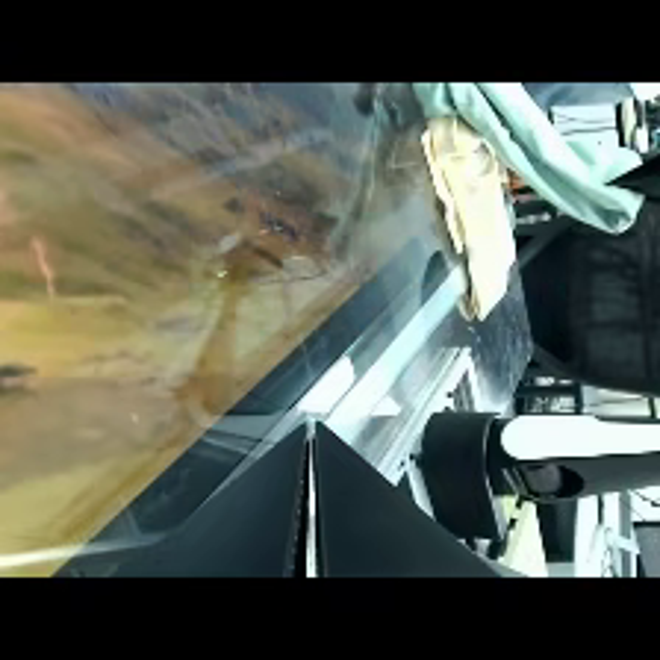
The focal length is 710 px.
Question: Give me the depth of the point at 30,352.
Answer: 15.8 inches

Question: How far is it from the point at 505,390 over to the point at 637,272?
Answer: 27.3 inches

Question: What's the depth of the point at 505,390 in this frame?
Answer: 44.1 inches

